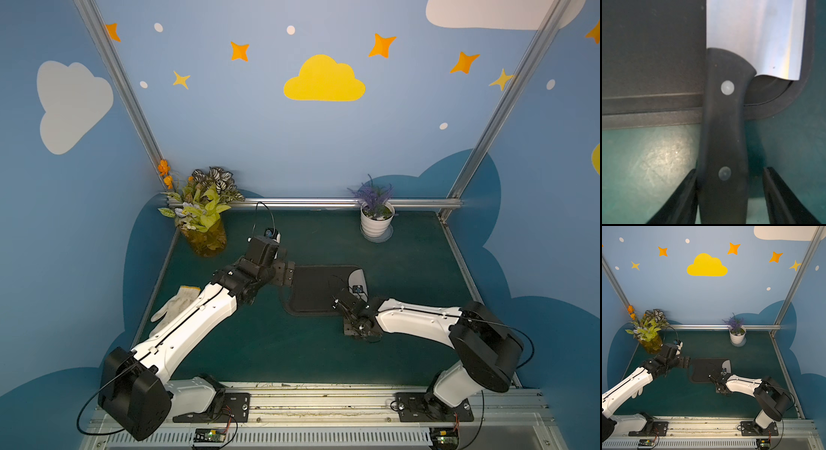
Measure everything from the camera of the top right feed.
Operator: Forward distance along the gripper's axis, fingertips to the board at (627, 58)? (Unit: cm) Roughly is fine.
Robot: 3 centimeters more.
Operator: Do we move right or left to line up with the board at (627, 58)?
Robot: Left for the board at (627, 58).
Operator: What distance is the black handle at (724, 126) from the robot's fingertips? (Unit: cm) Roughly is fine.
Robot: Something like 5 centimeters.
